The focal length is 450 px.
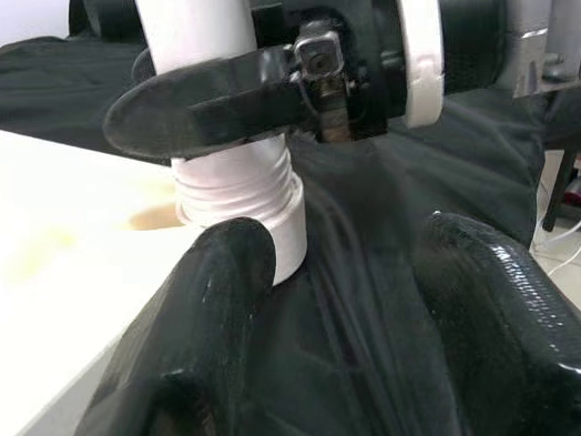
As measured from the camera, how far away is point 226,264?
2.93 inches

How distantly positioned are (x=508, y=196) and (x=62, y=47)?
46.1 cm

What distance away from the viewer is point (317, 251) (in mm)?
195

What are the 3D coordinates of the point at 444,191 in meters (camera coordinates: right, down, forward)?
(0.078, -0.014, 0.226)

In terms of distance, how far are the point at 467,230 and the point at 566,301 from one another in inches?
0.83

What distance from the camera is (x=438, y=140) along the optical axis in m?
0.272

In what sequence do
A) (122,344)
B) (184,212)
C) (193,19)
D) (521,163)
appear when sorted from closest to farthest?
(122,344), (193,19), (184,212), (521,163)

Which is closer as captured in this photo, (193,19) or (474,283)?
(474,283)

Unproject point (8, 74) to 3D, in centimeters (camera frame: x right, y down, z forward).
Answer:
(-25.5, -13.0, 41.2)

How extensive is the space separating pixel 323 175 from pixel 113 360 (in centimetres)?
18.9

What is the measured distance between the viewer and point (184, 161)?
0.499ft

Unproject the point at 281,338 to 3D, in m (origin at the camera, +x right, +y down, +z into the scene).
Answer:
(-0.003, 0.042, 0.159)

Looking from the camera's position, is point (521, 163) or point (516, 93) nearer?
point (516, 93)

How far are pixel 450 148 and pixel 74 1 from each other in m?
0.450

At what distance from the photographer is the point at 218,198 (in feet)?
0.522

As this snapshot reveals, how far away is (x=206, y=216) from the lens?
6.49 inches

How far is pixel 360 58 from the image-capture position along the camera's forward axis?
5.14 inches

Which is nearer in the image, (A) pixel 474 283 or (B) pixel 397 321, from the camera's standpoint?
(A) pixel 474 283

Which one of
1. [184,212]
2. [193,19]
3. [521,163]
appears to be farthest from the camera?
[521,163]

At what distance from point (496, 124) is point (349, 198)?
125 millimetres

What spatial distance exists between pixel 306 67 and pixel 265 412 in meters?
0.103

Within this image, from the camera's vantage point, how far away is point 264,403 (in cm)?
14.1

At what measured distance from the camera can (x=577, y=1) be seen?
122mm
